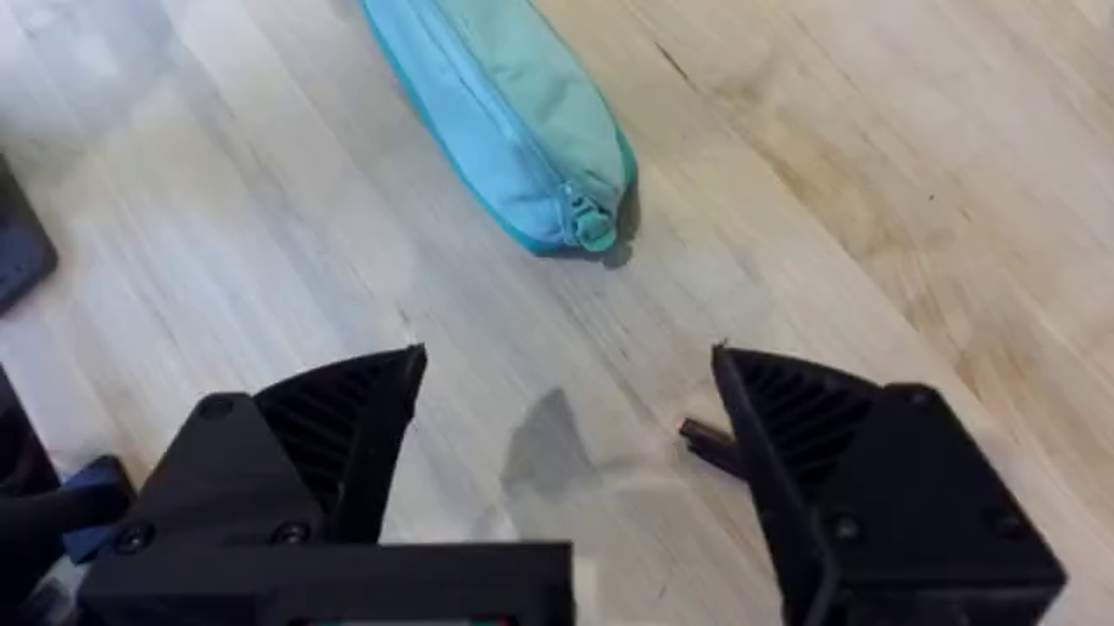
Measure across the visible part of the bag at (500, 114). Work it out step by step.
Physical size: about 8.0 cm
Edges: (445, 151), (577, 63)
Size in the image = sqrt((577 - 445)^2 + (151 - 63)^2) = 159 px
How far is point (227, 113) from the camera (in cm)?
41.2
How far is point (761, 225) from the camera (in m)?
0.343
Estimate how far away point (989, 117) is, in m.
0.329
